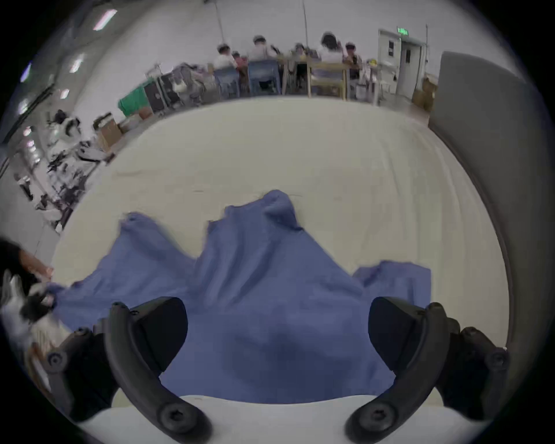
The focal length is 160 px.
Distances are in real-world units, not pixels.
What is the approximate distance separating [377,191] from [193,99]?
3.99 m

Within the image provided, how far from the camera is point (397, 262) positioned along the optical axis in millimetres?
196

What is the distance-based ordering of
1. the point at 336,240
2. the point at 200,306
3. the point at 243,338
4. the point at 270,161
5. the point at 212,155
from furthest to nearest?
the point at 212,155
the point at 270,161
the point at 336,240
the point at 200,306
the point at 243,338

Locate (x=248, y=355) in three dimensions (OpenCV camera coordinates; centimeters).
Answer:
(-3.5, 16.0, 15.3)

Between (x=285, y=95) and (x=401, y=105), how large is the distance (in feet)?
8.94

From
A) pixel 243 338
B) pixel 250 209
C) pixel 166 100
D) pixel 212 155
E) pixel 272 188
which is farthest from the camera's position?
pixel 166 100

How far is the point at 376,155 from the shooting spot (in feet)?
1.15

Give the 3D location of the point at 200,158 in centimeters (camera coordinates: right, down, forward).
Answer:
(-21.9, -18.0, 41.2)

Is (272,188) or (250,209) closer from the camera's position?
(250,209)

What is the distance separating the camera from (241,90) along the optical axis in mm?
2642

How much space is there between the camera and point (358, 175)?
309 mm

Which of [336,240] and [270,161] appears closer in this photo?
[336,240]

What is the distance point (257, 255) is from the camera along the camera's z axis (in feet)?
0.74

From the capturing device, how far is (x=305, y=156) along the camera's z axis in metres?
0.36

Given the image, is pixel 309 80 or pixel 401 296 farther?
pixel 309 80

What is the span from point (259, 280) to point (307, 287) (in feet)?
0.21

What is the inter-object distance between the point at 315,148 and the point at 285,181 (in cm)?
14.8

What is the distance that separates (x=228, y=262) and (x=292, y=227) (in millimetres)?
106

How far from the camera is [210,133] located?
0.52 m

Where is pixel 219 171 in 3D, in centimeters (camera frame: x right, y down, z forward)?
(-13.6, -12.0, 36.0)

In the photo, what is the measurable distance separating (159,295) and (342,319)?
26.8 cm

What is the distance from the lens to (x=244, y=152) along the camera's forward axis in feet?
1.31

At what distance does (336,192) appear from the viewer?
0.939ft
